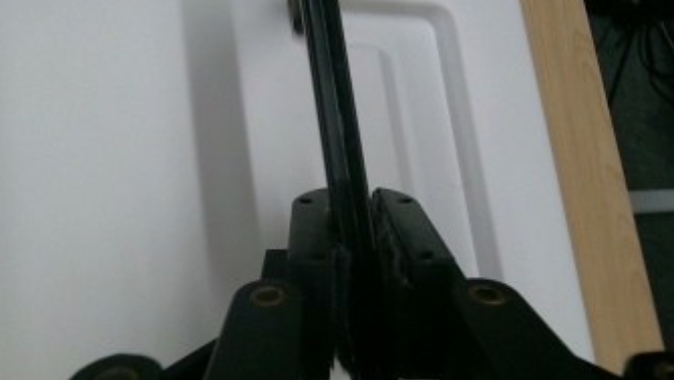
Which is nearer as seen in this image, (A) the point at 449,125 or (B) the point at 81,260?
(B) the point at 81,260

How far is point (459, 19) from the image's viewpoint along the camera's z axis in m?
0.349

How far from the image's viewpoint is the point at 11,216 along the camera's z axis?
21.6 cm

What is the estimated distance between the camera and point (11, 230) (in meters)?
0.215

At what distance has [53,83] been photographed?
23.5 cm

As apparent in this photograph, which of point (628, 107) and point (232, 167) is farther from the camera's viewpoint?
point (628, 107)

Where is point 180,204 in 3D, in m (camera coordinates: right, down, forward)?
(-0.091, 0.008, 0.249)

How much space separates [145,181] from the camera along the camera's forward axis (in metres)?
0.244

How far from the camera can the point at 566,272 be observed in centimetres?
34.6

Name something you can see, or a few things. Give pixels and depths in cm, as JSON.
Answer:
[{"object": "black handle", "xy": [339, 145], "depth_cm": 9.4}]

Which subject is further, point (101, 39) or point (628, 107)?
point (628, 107)

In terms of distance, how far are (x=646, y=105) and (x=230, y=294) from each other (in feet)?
5.313

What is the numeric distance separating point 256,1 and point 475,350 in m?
0.282

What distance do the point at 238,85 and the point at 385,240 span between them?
0.696ft

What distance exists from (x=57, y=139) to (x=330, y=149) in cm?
20.5

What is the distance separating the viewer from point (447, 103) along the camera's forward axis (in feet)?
1.086

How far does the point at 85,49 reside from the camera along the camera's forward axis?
24.4cm

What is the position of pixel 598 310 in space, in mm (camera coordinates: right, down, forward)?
(204, 95, 350)
